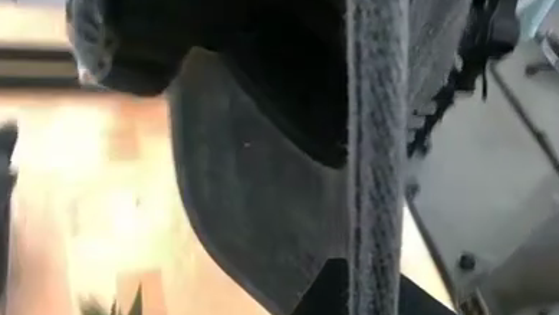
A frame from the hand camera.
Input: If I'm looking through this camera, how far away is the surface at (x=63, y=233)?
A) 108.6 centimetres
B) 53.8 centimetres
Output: B
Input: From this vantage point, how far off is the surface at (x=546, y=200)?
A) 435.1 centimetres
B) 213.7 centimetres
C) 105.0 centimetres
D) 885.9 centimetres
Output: B
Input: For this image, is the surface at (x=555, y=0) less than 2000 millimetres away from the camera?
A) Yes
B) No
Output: A
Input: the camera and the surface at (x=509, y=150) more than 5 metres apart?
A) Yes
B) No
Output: B
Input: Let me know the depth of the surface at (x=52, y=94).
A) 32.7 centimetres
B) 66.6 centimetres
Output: B
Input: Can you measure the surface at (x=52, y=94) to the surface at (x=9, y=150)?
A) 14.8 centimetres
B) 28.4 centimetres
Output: B
